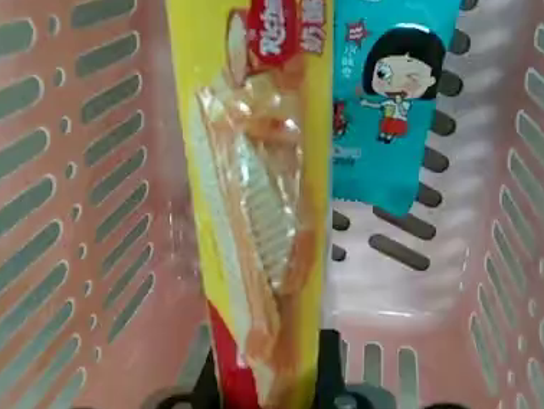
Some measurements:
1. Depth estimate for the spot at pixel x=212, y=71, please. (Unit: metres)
About 0.085 m.
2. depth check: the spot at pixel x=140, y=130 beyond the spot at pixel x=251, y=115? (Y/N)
Y.
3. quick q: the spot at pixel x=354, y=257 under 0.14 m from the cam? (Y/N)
N.
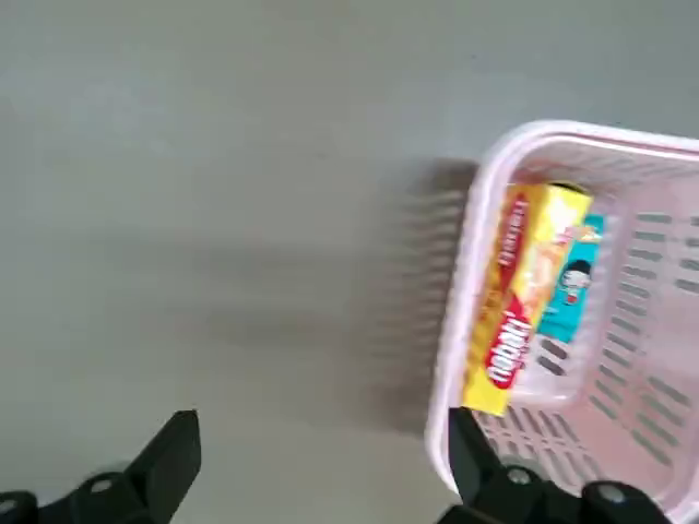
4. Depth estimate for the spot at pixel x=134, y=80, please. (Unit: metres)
About 0.425 m.
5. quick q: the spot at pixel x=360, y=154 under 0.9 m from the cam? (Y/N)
Y.
